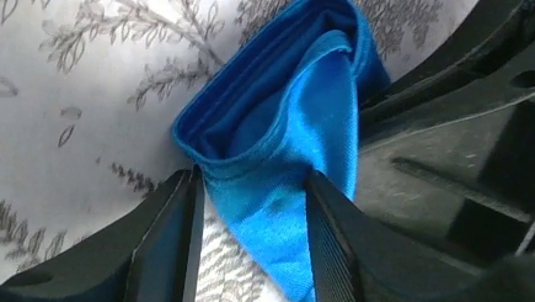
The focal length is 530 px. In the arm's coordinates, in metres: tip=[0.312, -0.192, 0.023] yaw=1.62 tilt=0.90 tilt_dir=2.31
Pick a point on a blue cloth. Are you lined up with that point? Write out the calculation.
Blue cloth: at (263, 128)
Going straight down, the gripper lands at: (249, 175)
Offset right in the image ≈ 0.004 m
Offset up in the image ≈ 0.014 m
Image right, in the arm's axes = (cos(yaw), sin(yaw)) = (cos(1.62), sin(1.62)) = (-0.049, 0.999)
Image up, in the arm's axes = (-sin(yaw), cos(yaw)) = (-0.999, -0.049)
Move = offset right × image right + offset up × image up = 0.004 × (-0.049, 0.999) + 0.014 × (-0.999, -0.049) = (-0.014, 0.003) m
Goal = tip + move = (0.312, -0.192) + (-0.014, 0.003) = (0.298, -0.189) m
Length of the move = √((-0.014)² + 0.003²) = 0.014 m
Lined up (within 0.02 m)? 0.014 < 0.02, so yes
